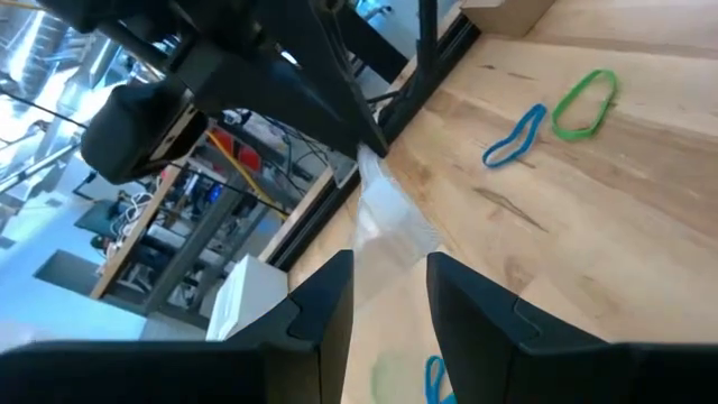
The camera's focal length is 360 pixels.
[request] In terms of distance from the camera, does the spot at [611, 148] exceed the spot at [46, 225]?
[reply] no
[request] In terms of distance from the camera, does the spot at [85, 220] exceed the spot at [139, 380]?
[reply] yes
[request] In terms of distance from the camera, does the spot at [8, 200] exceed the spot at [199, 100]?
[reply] yes
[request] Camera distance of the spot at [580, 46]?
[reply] 13.4 in
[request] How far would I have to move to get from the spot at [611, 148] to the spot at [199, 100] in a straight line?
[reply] 10.7 in
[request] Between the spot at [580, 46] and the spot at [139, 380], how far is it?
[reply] 16.4 in
